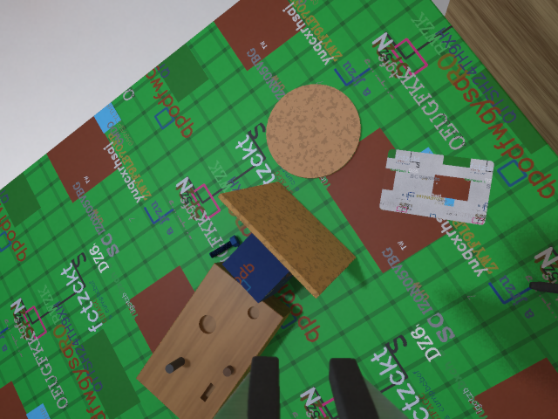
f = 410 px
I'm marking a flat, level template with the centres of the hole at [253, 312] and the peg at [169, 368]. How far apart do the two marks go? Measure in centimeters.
7.8
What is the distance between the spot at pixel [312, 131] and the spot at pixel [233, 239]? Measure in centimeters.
12.3
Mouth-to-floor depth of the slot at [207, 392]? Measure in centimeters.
0.8
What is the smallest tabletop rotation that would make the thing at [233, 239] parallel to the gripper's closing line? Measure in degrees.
31
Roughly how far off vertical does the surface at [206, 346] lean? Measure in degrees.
90
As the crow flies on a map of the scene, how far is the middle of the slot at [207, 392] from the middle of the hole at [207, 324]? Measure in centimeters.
5.6
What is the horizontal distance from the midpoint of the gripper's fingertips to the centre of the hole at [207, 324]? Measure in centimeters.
12.6
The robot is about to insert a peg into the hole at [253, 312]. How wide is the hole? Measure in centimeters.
1.0
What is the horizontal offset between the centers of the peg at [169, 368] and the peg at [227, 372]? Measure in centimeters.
4.5
